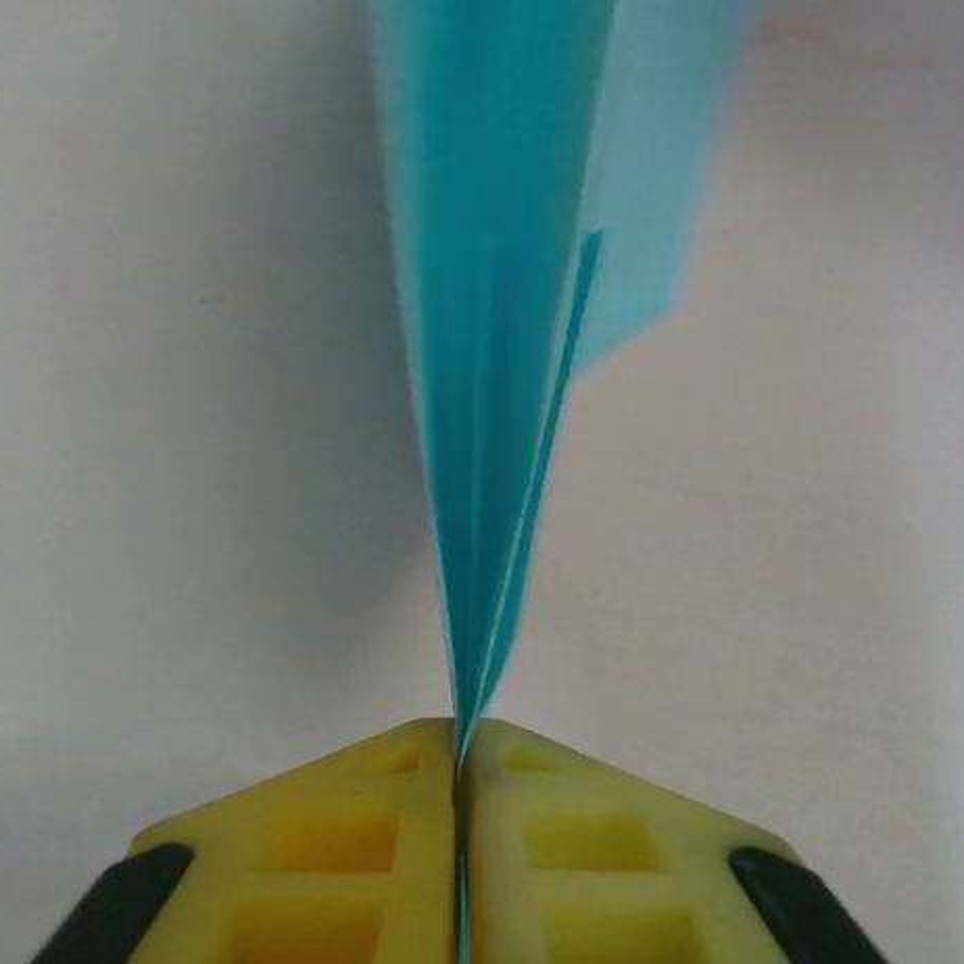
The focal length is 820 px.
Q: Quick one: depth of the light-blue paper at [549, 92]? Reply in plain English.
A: About 139 millimeters from the camera.
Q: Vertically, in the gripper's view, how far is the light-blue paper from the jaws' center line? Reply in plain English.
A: You need 67 millimeters up.
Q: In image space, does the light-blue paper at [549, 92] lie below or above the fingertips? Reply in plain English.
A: In the picture, the light-blue paper at [549, 92] is above the fingertips.
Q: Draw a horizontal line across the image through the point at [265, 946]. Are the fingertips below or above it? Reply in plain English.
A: The fingertips appear above the point at [265, 946] in the image.
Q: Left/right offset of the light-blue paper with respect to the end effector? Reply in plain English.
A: It comes to 15 millimeters to the right.
